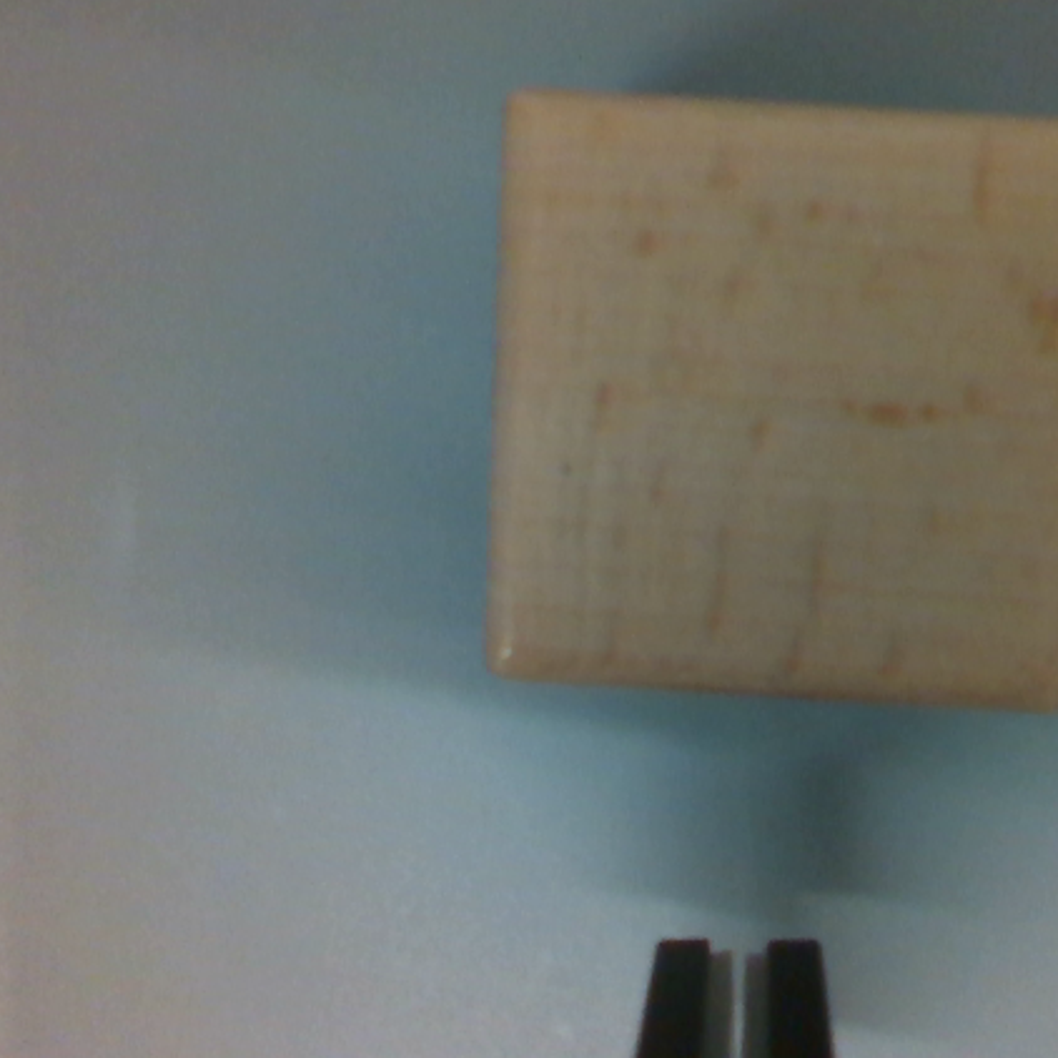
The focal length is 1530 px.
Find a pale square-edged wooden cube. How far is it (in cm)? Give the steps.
Position in the image: (796, 329)
Opposite edges: (778, 692), (811, 109)
Span in the image = sqrt((811 - 778)^2 + (692 - 109)^2) = 584 px
Physical span ≈ 4.3 cm
Depth = focal length * physical span / span in the image = 1530 * 4.3 / 584 = 11.3 cm
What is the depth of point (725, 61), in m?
0.15
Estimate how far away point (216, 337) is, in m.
0.15
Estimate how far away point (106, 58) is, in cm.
15.2
